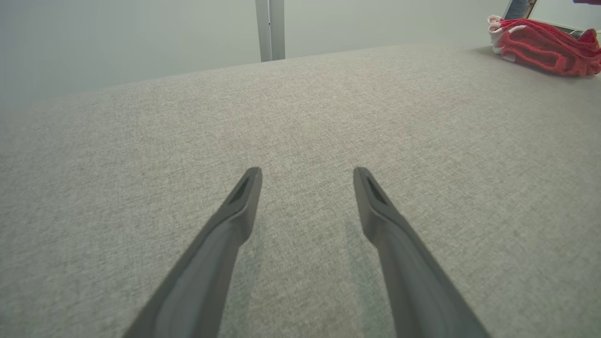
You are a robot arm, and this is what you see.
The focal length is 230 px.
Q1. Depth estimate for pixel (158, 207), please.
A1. 0.126 m.

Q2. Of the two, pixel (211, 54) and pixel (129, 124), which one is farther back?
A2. Pixel (211, 54).

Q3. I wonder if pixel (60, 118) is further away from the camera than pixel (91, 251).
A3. Yes.

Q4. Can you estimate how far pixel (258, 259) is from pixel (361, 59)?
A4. 0.319 m.

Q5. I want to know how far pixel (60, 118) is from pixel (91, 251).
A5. 0.172 m.

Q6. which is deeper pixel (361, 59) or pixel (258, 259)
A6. Pixel (361, 59).

